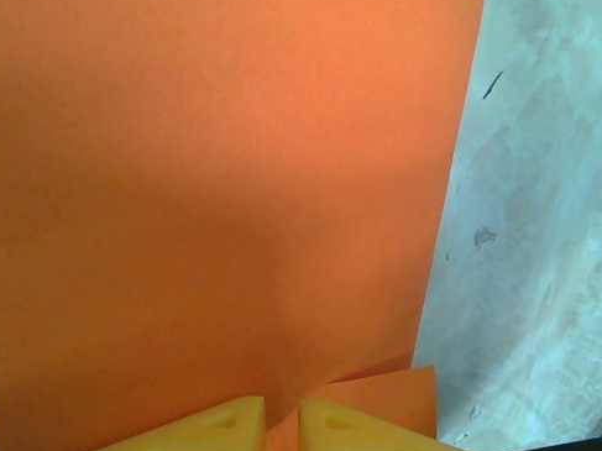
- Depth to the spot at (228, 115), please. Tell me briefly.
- Around 7 cm.
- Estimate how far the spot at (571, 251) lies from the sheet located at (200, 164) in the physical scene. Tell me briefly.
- Estimated: 19 cm.
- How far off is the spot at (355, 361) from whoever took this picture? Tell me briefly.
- Close to 11 cm.
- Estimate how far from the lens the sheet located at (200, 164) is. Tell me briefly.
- Close to 7 cm.
